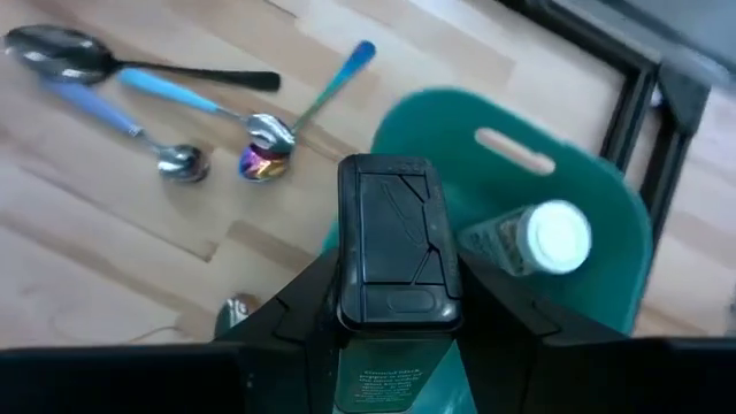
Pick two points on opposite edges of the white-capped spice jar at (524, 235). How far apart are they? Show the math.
True span: about 4.2 cm
Edge pixels: (518, 209), (534, 273)
Span in pixels = sqrt((534 - 518)^2 + (273 - 209)^2) = 66 px
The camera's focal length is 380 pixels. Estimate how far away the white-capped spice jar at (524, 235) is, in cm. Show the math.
Distance = focal length * true span / span in pixels = 380 * 4.2 / 66 = 24.2 cm
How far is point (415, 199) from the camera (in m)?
0.098
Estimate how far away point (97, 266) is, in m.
0.290
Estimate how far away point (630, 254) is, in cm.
23.3
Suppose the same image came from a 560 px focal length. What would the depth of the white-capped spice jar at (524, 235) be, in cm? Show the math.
Distance = focal length * true span / span in pixels = 560 * 4.2 / 66 = 35.6 cm
